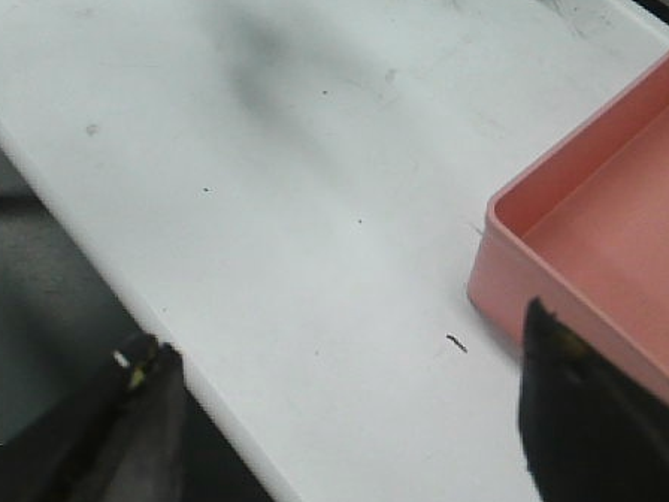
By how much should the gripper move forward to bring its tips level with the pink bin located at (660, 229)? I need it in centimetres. about 35.9 cm
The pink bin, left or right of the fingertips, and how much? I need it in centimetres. right: 21.5 cm
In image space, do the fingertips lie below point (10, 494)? no
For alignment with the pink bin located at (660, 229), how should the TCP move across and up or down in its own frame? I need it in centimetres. right: 21.5 cm and down: 13.4 cm
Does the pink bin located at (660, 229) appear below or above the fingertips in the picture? above
